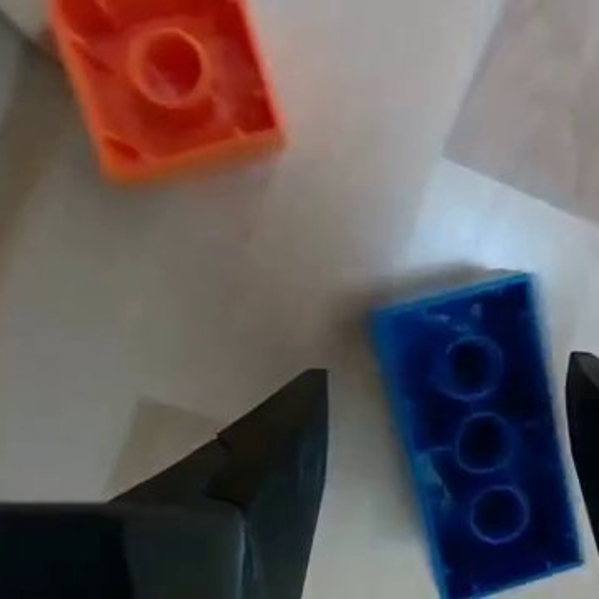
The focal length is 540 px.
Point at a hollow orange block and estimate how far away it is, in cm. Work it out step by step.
Pixel: (160, 55)
Edges: (76, 97), (259, 51)
Size in the image = sqrt((259 - 76)^2 + (97 - 51)^2) = 189 px
Real size: about 3.1 cm
Depth = focal length * real size / size in the image = 540 * 3.1 / 189 = 8.9 cm
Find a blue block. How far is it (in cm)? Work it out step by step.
Pixel: (456, 338)
Edges: (408, 457), (553, 421)
Size in the image = sqrt((553 - 408)^2 + (457 - 421)^2) = 149 px
Real size: about 3.1 cm
Depth = focal length * real size / size in the image = 540 * 3.1 / 149 = 11.2 cm
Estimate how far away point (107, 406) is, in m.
0.12
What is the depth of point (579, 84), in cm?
12.4
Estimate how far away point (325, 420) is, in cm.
9.7
